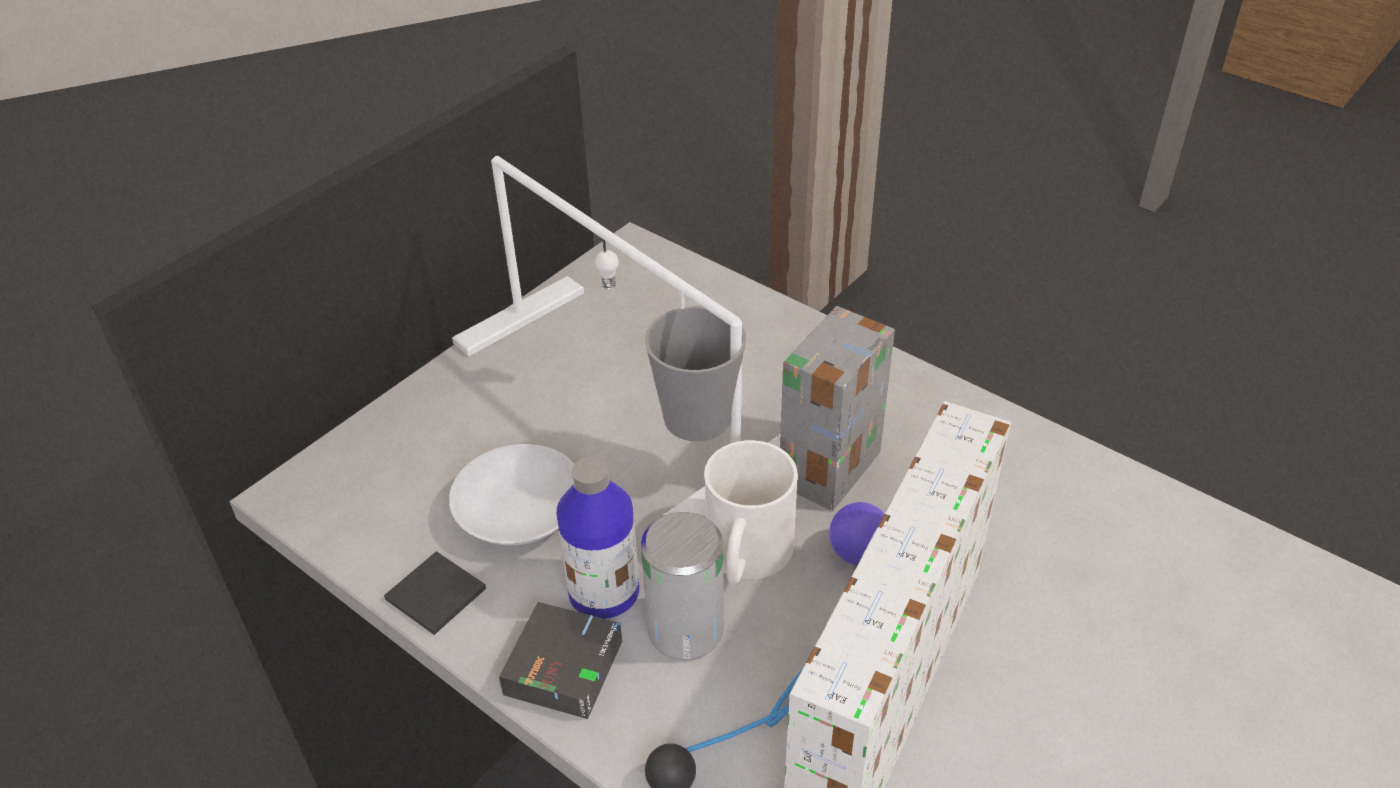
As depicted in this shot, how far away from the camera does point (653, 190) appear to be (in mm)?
3210

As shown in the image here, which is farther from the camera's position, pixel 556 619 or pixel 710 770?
pixel 556 619

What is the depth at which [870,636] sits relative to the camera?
82.3 centimetres

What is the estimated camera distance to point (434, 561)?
1.119 m

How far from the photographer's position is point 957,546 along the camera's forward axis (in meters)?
0.901

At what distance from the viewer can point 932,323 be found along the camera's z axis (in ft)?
9.173

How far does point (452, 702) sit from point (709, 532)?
0.974 meters

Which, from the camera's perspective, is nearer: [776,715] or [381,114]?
[776,715]

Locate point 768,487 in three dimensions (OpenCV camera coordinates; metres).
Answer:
(0.063, 0.086, 1.131)

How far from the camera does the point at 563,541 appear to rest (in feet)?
3.368

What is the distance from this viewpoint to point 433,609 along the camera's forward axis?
3.543 feet

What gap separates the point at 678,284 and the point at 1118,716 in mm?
515

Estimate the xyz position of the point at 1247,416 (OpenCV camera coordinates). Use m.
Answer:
(1.142, 0.047, 2.558)

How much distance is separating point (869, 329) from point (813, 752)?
419 mm

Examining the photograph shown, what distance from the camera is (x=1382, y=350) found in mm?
2701

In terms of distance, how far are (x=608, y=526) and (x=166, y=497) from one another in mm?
1752

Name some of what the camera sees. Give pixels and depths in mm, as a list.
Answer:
- ball (854, 530): 1080 mm
- bulb (607, 268): 1158 mm
